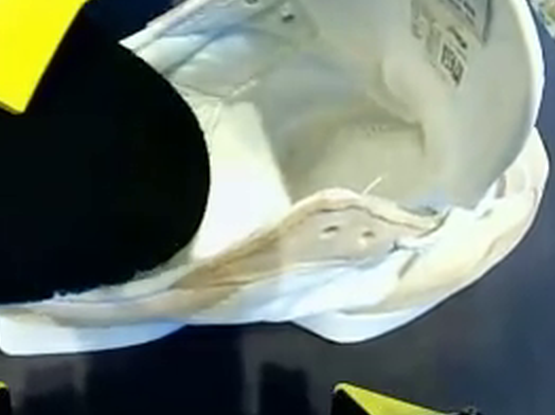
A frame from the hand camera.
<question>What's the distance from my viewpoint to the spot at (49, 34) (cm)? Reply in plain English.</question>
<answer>Seen from the camera, the spot at (49, 34) lies at a depth of 9.2cm.</answer>
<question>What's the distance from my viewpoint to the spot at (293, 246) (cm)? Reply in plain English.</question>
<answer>Seen from the camera, the spot at (293, 246) lies at a depth of 10.9cm.</answer>
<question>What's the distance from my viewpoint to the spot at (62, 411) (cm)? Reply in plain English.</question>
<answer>Seen from the camera, the spot at (62, 411) lies at a depth of 16.4cm.</answer>
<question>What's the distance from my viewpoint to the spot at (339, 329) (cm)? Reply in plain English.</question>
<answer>Seen from the camera, the spot at (339, 329) lies at a depth of 19.5cm.</answer>
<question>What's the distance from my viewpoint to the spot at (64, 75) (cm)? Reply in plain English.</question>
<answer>Seen from the camera, the spot at (64, 75) lies at a depth of 10.8cm.</answer>
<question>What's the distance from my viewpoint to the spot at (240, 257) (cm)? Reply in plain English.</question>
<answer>Seen from the camera, the spot at (240, 257) lies at a depth of 10.9cm.</answer>
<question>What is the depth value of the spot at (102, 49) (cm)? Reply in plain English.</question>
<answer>The camera sees the spot at (102, 49) at a depth of 12.3cm.</answer>
